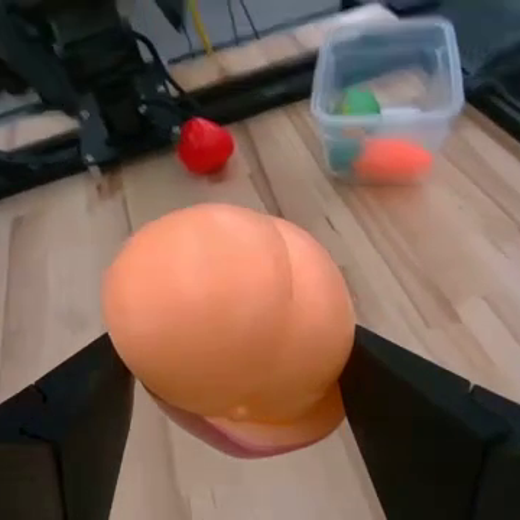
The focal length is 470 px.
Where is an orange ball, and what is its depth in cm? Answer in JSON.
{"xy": [227, 298], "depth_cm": 7.8}
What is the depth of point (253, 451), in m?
0.094
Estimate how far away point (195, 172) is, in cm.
52.3
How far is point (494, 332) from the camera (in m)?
0.333
